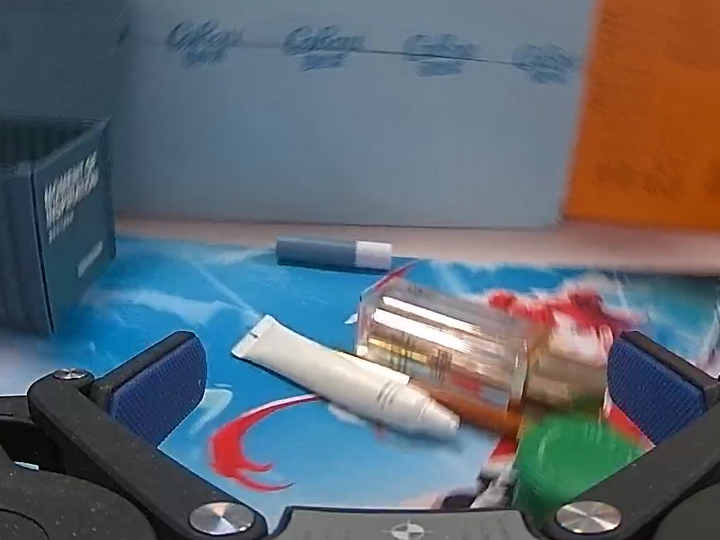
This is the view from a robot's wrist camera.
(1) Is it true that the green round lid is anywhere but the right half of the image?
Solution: no
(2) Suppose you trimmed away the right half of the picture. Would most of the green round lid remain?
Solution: no
